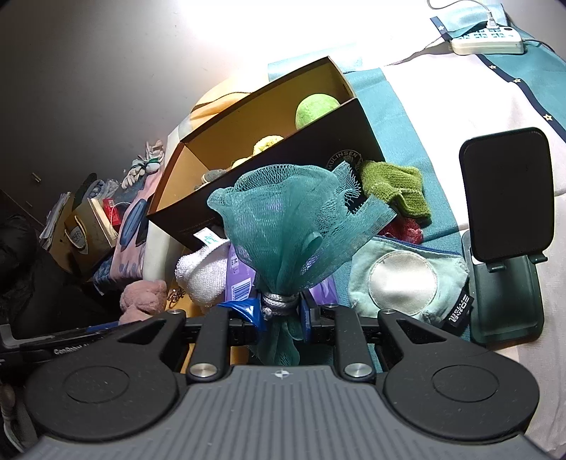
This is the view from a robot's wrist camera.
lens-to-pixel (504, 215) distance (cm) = 12.5
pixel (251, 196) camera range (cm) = 10.6
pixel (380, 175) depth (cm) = 24.5
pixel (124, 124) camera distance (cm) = 77.4
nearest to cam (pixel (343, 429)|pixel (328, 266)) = pixel (343, 429)
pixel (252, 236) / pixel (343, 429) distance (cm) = 7.9
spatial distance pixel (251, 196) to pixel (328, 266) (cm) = 4.3
